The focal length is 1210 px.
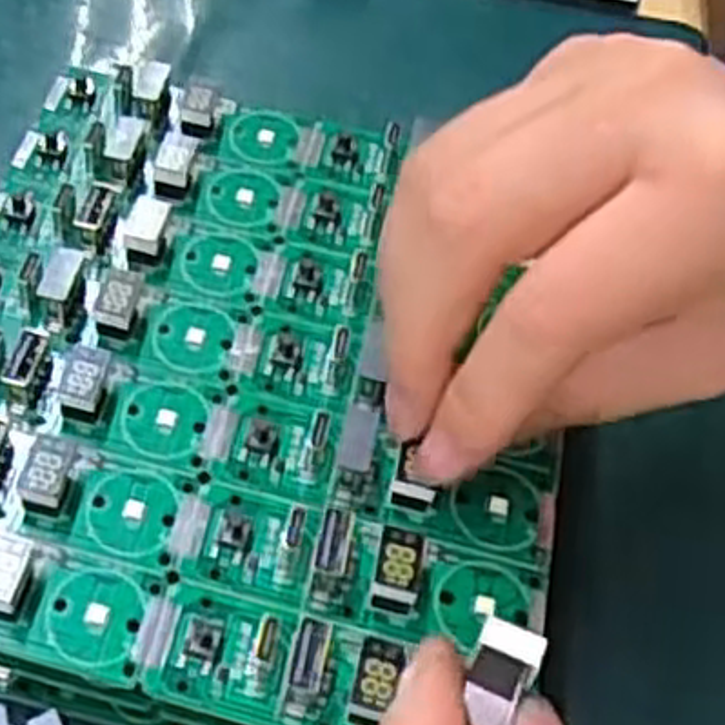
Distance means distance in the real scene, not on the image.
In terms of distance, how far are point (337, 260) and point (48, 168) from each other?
0.07 m

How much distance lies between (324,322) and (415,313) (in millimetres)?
44

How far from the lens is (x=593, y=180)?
0.21 meters

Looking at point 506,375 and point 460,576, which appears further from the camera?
point 460,576

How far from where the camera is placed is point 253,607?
0.23 m

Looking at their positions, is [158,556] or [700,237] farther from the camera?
[158,556]

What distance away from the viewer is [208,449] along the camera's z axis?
24.8cm

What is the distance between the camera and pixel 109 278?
26.7 cm

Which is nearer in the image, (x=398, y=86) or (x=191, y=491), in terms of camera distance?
(x=191, y=491)

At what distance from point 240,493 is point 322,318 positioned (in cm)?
4.6

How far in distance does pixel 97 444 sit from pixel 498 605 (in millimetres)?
84

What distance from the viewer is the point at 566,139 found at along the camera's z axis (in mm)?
218

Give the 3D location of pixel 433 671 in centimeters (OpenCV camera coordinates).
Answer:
(0.9, 4.1, 17.1)

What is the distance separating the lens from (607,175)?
215 millimetres

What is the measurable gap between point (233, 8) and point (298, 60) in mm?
32

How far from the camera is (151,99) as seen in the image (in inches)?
11.32

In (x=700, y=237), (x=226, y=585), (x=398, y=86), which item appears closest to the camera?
(x=700, y=237)

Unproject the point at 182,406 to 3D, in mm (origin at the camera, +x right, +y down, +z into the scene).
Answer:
(-38, 9, 253)

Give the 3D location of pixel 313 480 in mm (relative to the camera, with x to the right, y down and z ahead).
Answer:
(-10, 23, 248)

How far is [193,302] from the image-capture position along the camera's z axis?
26.8cm

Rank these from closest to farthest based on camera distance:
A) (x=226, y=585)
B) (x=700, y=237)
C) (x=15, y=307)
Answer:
1. (x=700, y=237)
2. (x=226, y=585)
3. (x=15, y=307)

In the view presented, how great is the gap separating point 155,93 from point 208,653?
0.14m

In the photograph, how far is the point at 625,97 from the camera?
0.22 m
